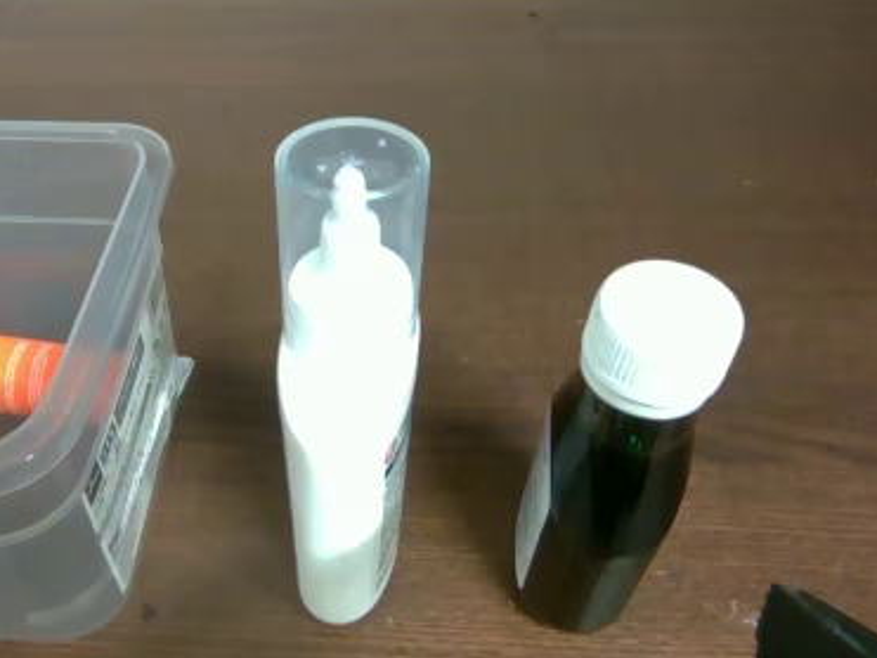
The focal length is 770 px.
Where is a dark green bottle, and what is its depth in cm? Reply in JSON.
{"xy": [663, 330], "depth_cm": 15.4}
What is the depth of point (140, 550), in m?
0.24
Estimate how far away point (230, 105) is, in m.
0.45
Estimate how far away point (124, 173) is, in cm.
23.5
